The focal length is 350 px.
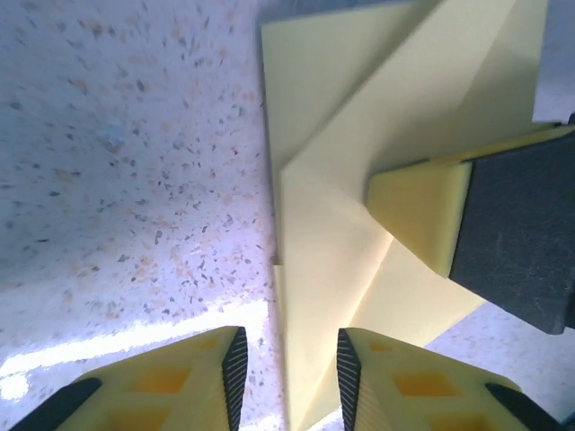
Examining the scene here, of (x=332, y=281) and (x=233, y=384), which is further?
(x=332, y=281)

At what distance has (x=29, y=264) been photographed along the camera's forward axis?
4.24 inches

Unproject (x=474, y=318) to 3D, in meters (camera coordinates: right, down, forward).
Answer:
(0.135, 0.075, 0.251)

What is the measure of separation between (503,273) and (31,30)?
0.15 metres

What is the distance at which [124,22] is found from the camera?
0.11 m

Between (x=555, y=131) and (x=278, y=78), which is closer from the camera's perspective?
(x=555, y=131)

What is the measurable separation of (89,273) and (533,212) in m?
0.14

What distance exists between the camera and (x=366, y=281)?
0.514 ft

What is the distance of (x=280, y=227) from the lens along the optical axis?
0.479 feet

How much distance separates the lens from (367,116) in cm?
13.1

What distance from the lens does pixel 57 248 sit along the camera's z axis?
4.36 inches

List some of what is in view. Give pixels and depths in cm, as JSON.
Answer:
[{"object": "layered paper", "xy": [350, 153], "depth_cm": 13.5}]

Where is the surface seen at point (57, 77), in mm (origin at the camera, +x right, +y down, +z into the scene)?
(-69, -41, 103)

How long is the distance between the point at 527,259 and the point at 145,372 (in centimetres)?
9.9

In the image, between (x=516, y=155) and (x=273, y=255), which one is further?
(x=273, y=255)

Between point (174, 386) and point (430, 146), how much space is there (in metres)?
0.12

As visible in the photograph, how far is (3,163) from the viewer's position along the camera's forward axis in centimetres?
10.0

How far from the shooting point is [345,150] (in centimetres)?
13.5
